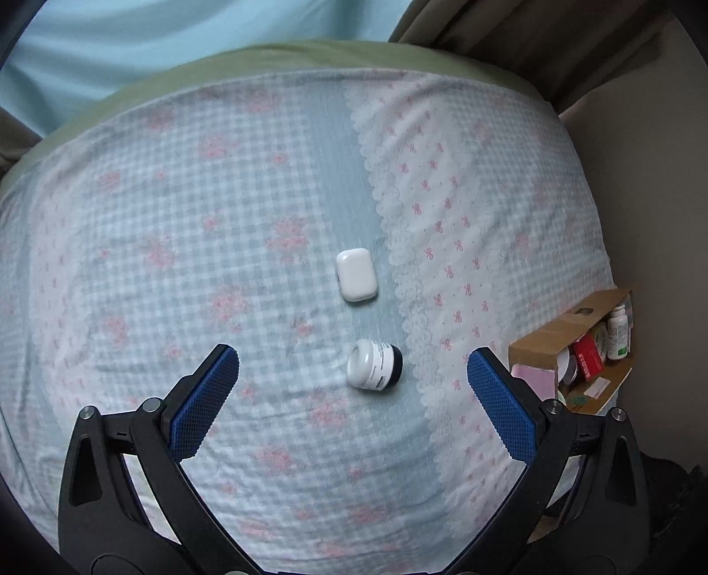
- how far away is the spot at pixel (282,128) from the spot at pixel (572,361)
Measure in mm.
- Just about 584 mm.
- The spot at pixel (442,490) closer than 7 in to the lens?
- No
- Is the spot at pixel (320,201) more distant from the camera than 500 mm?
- No
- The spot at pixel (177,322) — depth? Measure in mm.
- It's roughly 267 mm from the lens.
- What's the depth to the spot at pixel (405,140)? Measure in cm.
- Roughly 36 cm.
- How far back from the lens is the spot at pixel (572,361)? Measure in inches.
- The spot at pixel (572,361) sits about 13 in away.
